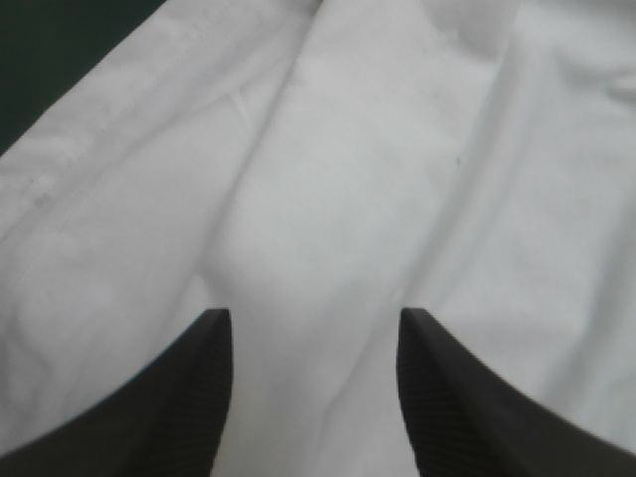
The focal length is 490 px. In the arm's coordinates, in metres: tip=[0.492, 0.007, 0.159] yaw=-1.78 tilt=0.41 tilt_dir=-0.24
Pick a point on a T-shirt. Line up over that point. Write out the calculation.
T-shirt: at (328, 199)
Where the gripper would land: (317, 315)
Error right in the image ≈ 0.005 m
Error up in the image ≈ 0.039 m
Image right, in the arm's axes = (cos(yaw), sin(yaw)) = (cos(-1.78), sin(-1.78)) = (-0.208, -0.978)
Image up, in the arm's axes = (-sin(yaw), cos(yaw)) = (0.978, -0.208)
Move = error right * image right + error up * image up = 0.005 * (-0.208, -0.978) + 0.039 * (0.978, -0.208) = (0.037, -0.013) m
Target = tip + move = (0.492, 0.007) + (0.037, -0.013) = (0.529, -0.006) m
Length of the move = sqrt(0.037^2 + (-0.013)^2) = 0.039 m
Lined up before moving (within 0.02 m)? 0.039 >= 0.02, so no
